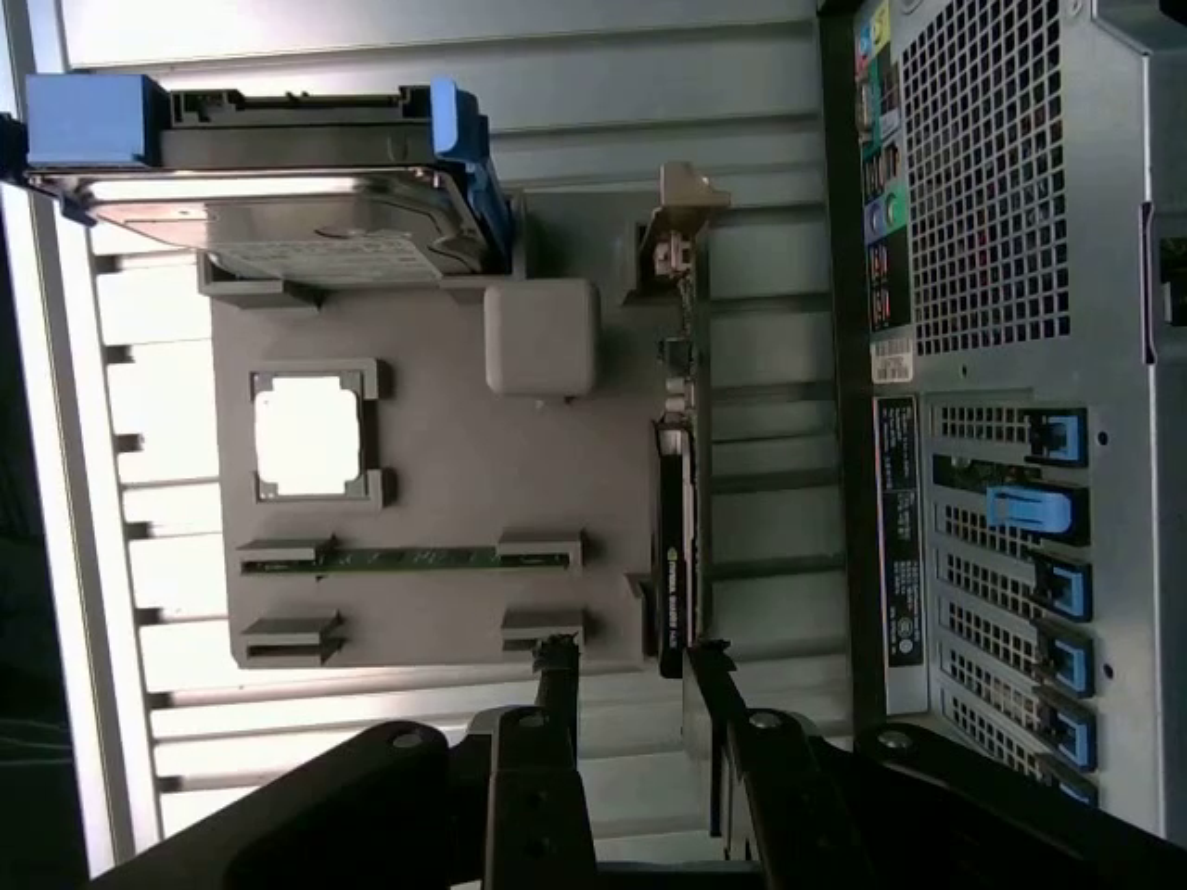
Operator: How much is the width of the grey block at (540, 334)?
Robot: Approximately 2.8 centimeters.
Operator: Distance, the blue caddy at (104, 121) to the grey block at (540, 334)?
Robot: Approximately 10.9 centimeters.
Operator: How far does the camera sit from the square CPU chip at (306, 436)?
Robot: Approximately 30.6 centimeters.
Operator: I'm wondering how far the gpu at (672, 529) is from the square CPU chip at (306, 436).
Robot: Approximately 16.0 centimeters.
